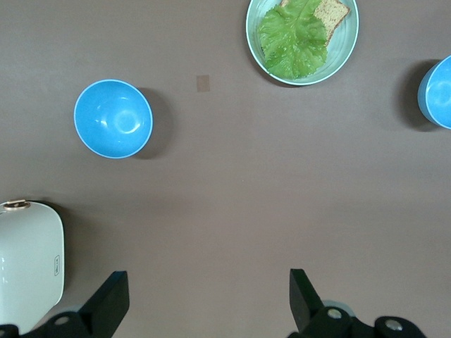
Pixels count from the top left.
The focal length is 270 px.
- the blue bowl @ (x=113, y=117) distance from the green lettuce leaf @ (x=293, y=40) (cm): 35.5
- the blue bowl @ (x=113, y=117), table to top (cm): 5.1
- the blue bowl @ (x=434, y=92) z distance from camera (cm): 50.8
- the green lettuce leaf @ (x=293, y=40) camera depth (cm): 46.9
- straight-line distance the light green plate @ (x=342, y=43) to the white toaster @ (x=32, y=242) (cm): 64.4
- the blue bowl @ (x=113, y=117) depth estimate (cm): 51.2
